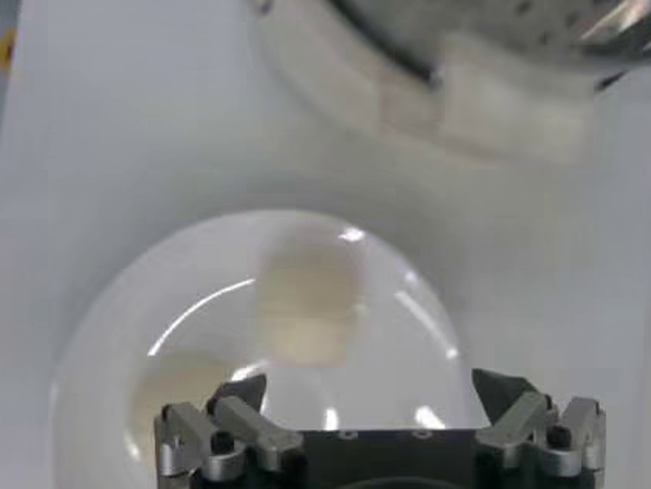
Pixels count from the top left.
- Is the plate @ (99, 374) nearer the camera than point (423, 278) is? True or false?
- true
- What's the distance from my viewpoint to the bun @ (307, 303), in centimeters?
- 39.8 cm
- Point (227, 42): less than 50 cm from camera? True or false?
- true
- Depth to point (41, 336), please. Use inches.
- 14.2 in
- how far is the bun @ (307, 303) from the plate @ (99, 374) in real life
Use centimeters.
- 15.4 cm
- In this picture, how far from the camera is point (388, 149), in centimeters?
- 42.7 cm
